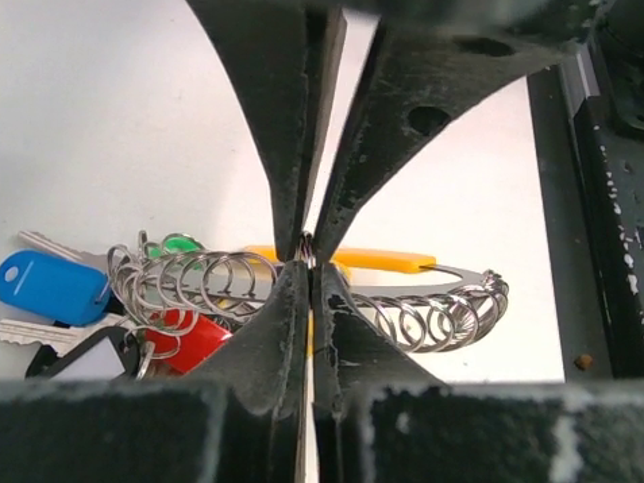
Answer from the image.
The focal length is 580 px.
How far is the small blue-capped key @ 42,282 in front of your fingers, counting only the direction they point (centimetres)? 3.0 centimetres forward.
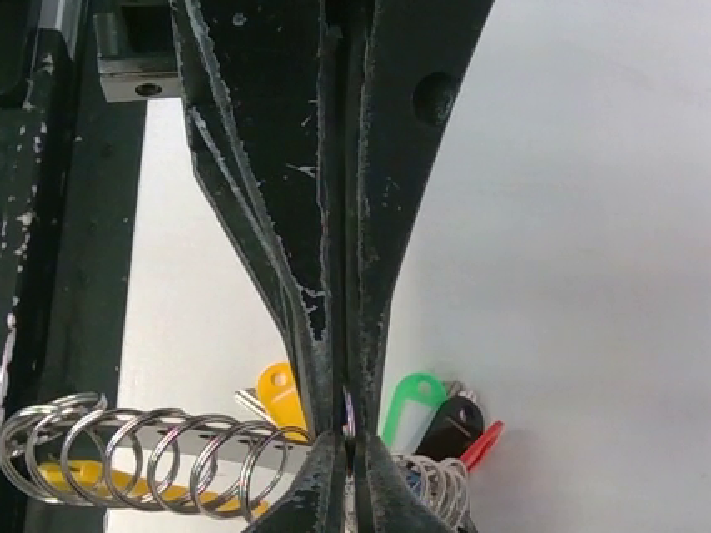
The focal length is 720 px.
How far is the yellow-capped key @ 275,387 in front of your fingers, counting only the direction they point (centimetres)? 8.7 centimetres forward.
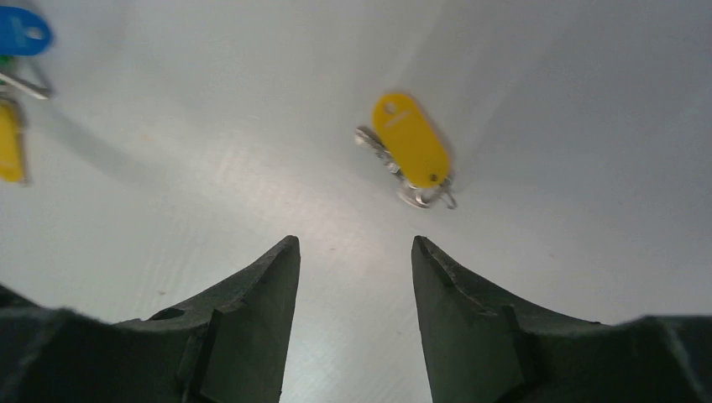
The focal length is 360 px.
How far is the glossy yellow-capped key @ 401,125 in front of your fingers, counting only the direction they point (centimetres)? 5.6 centimetres forward.
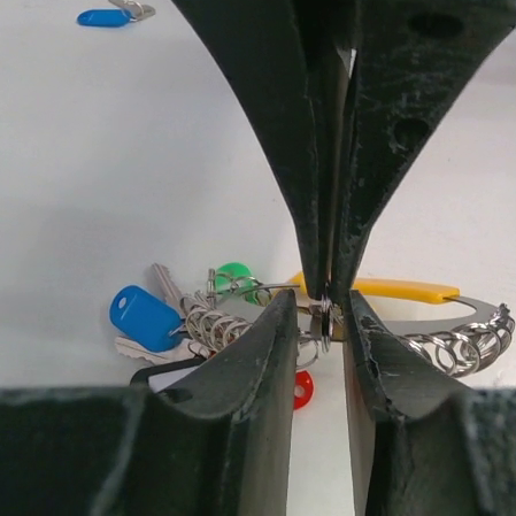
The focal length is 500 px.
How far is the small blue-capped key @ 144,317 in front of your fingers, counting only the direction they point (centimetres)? 4.0 centimetres forward.
